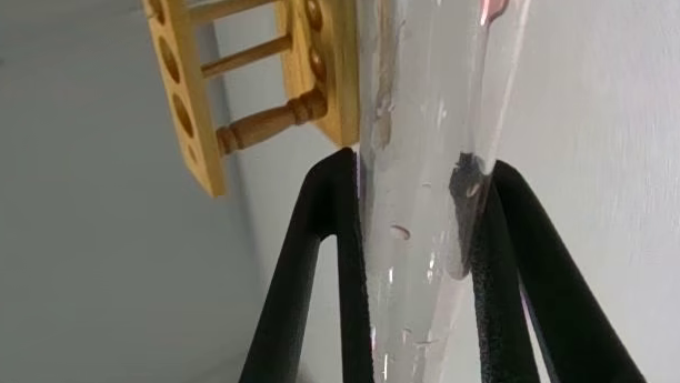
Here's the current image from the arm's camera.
Operator: Which lies at a shorter distance from the camera: point (153, 299) or point (216, 132)?
Robot: point (216, 132)
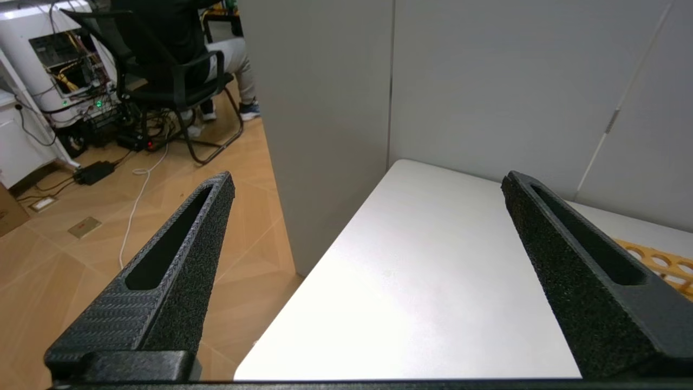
Operator: Which lies at a shorter distance from the camera: point (398, 27) or the chair at (162, 81)?
Robot: point (398, 27)
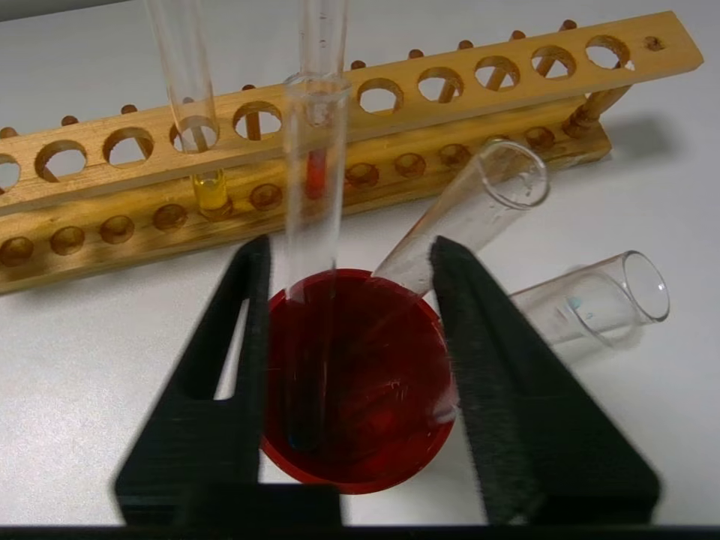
Operator: Which lies at a shorter distance from the camera: point (524, 220) or the wooden rack at (256, 157)?
Robot: wooden rack at (256, 157)
